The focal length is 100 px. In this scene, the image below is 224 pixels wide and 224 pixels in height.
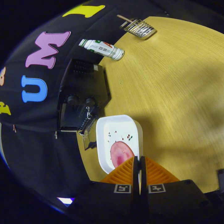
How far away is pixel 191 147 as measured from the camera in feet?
0.428

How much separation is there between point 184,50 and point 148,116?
207mm

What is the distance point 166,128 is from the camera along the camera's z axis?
0.605 feet

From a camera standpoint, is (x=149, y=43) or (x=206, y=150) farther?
(x=149, y=43)

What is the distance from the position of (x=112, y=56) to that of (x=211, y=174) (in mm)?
506

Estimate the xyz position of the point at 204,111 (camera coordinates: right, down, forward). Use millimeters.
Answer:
(150, -3, 116)

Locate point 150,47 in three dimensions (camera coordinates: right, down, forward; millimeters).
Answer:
(95, -223, 227)

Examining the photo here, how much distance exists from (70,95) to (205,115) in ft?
1.170

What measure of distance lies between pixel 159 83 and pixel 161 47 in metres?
0.124

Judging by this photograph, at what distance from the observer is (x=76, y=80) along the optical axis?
0.324 meters

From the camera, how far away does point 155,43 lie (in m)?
0.213

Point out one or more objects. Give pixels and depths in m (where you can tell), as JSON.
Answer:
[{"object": "white tray", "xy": [119, 136]}, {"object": "wooden table", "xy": [194, 93], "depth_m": 0.134}, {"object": "black toaster oven", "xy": [81, 96], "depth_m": 0.331}]

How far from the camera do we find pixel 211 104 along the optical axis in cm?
10.6

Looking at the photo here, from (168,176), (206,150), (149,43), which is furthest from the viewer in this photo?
(149,43)

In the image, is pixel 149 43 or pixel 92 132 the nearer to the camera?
pixel 149 43

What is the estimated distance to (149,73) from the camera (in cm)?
23.0

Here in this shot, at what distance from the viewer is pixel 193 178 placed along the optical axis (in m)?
0.109

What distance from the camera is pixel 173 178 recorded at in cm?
6.6
